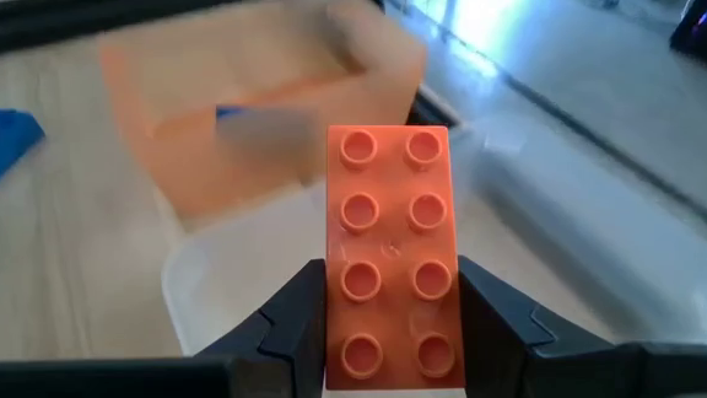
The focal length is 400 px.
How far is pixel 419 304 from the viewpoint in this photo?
88 mm

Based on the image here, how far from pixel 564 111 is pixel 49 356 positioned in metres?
1.987

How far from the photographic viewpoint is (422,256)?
3.59 inches

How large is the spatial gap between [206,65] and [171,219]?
5.01 inches

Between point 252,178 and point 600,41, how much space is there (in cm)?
260.2

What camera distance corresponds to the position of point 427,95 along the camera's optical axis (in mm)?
307

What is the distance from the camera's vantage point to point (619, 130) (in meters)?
1.697

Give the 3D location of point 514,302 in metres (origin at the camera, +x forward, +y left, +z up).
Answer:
(0.077, -0.031, -0.020)

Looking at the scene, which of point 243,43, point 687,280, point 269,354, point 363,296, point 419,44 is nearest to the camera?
point 269,354

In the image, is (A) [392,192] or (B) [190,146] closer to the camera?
(A) [392,192]

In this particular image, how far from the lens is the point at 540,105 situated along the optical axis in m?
1.814

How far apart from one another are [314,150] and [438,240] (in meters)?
0.172

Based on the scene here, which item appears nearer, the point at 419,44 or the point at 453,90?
the point at 419,44

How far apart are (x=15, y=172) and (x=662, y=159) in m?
1.969

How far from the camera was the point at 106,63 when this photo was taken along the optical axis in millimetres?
252

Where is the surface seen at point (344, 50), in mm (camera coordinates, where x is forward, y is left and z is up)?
(343, 8, 126)

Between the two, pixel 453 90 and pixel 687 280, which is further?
pixel 453 90

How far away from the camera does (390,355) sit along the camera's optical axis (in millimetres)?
86

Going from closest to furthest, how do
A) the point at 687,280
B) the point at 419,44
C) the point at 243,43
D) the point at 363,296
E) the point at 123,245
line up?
the point at 363,296 < the point at 687,280 < the point at 123,245 < the point at 419,44 < the point at 243,43

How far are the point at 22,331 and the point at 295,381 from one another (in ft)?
0.660

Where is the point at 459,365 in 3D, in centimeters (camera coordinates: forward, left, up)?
(8.5, -2.3, -3.6)

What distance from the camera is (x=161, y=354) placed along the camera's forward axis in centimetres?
18.6

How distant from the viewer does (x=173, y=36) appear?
27.6 centimetres
